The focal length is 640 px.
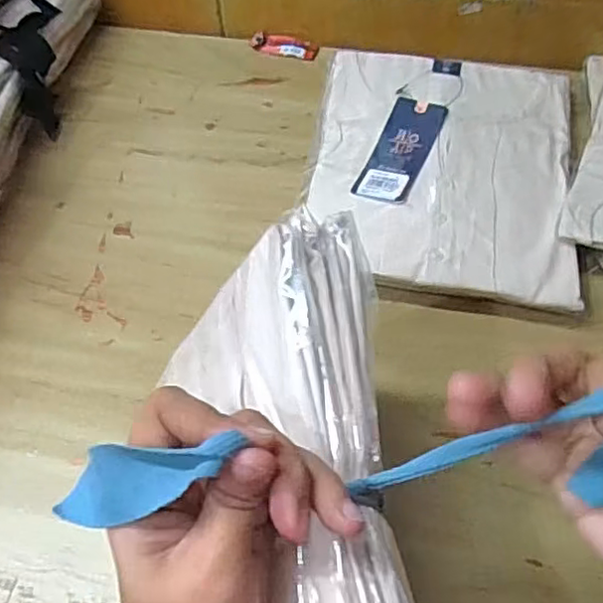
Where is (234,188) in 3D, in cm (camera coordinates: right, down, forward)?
(-5.8, -9.9, 56.4)

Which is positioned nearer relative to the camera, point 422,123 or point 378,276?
point 378,276

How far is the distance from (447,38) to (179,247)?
1.110 ft

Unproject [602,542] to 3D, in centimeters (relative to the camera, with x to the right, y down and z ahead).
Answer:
(10.1, 8.1, 21.5)

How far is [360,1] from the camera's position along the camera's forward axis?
0.621 metres

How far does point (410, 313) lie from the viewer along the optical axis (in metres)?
0.493

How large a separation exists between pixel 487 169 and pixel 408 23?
20.5 centimetres

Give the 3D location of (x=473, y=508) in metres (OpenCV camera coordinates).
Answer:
(0.106, 0.128, 0.396)

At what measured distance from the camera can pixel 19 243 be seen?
0.534 metres

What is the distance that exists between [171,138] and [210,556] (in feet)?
1.553

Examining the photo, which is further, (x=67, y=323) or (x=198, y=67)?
(x=198, y=67)

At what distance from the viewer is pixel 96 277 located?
0.519 meters

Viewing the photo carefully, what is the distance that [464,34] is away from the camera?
62.2 cm

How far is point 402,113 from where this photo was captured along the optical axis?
1.816ft

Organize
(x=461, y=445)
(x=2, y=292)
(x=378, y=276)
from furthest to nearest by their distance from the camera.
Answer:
(x=2, y=292), (x=378, y=276), (x=461, y=445)

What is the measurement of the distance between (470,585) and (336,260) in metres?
0.226

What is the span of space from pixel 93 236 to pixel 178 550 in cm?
38.9

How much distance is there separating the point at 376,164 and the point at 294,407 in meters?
0.324

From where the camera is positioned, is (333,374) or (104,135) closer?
(333,374)

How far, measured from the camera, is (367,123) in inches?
21.73

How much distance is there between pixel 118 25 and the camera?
68.3 cm

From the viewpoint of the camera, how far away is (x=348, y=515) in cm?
20.4

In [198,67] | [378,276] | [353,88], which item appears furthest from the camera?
[198,67]
